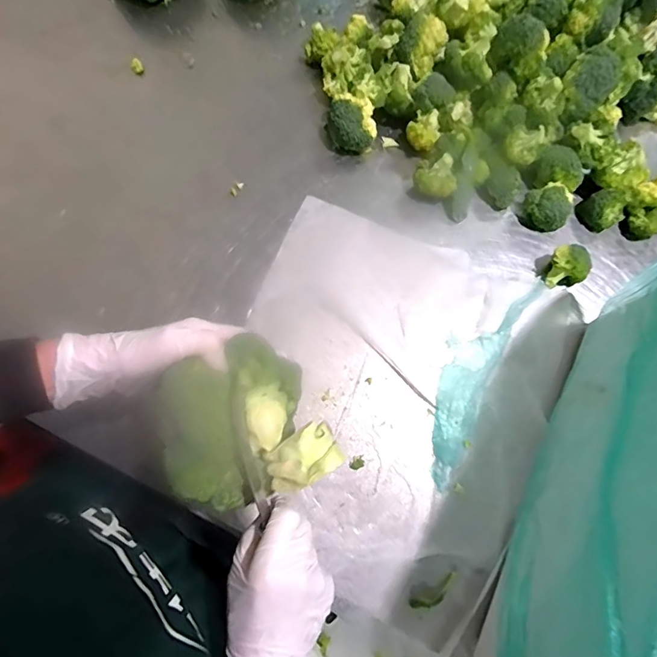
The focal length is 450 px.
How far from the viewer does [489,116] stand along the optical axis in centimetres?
59.6

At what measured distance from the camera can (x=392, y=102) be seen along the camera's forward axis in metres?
0.59

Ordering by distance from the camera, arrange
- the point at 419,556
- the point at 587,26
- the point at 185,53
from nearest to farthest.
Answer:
the point at 419,556 → the point at 587,26 → the point at 185,53

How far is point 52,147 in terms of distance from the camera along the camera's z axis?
60.2 cm

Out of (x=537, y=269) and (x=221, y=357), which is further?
(x=537, y=269)

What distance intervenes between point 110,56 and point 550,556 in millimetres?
811

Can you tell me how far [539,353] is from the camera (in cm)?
53.6

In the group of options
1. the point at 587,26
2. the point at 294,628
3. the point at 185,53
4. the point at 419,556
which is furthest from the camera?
the point at 185,53

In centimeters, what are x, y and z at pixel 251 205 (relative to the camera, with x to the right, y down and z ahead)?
(-10.2, -16.3, 58.8)

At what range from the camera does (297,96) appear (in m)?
0.64

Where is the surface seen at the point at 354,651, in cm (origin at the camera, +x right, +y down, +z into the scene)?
(6.6, 81.0, 111.5)

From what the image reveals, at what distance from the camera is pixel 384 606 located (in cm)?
47.0

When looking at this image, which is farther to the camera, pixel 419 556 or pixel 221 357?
pixel 419 556

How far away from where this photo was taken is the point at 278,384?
1.284ft

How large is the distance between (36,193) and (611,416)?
0.71 m

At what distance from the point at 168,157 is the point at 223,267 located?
6.98 inches

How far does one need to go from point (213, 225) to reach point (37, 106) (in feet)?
1.01

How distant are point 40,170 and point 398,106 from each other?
0.48 metres

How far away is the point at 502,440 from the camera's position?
495mm

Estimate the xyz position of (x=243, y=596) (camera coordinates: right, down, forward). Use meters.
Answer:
(-0.061, 0.192, 0.320)

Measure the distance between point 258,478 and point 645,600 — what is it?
260mm

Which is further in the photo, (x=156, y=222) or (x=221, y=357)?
(x=156, y=222)

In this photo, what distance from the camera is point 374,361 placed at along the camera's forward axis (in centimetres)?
53.3
